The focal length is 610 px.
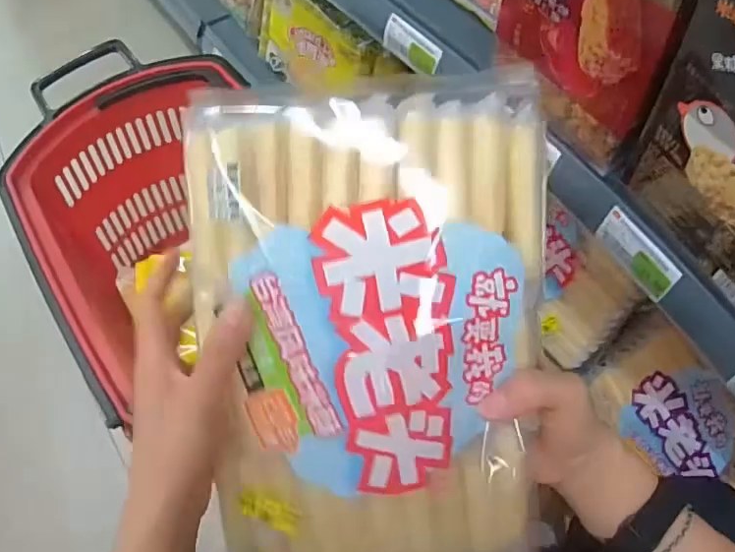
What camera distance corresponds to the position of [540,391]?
0.999 feet

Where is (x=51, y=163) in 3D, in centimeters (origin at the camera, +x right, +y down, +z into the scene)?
(-38.7, -13.8, 66.4)

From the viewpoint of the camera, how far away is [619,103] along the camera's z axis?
412mm

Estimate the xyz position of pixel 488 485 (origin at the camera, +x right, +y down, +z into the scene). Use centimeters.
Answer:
(6.9, 11.8, 32.3)

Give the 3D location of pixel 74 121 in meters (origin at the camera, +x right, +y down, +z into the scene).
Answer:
(-0.359, -0.191, 0.666)

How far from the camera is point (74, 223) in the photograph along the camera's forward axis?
74.1cm

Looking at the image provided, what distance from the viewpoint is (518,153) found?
0.300m

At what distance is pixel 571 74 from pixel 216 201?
11.74 inches

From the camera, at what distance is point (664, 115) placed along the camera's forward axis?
37.9 cm

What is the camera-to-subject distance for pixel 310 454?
30.2 centimetres

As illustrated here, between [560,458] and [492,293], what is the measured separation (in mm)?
114

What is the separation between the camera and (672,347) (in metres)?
0.566

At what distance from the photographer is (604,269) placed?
620 millimetres

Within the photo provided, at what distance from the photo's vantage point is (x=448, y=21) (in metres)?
0.553
